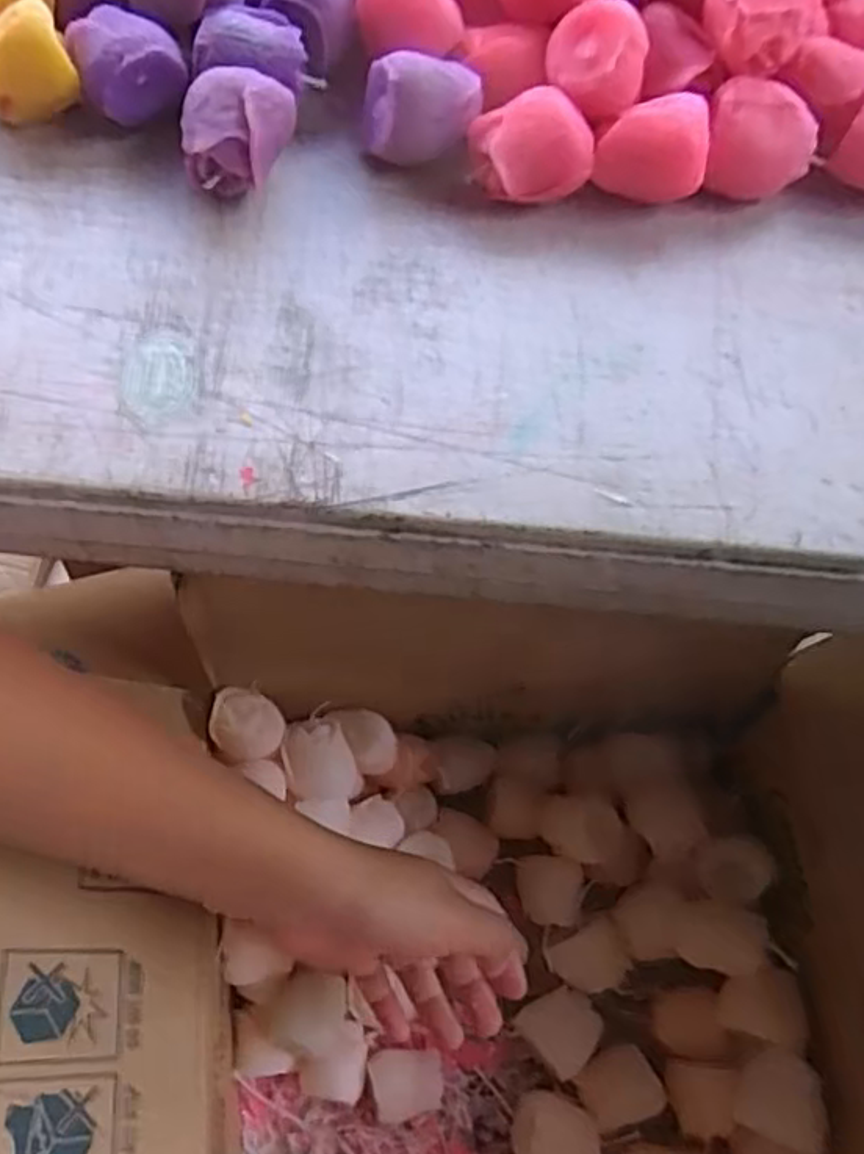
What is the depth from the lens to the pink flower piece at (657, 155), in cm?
34.5
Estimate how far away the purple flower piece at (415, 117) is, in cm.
34.4
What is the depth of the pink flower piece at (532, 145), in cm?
34.3
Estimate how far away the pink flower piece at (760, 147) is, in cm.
35.1
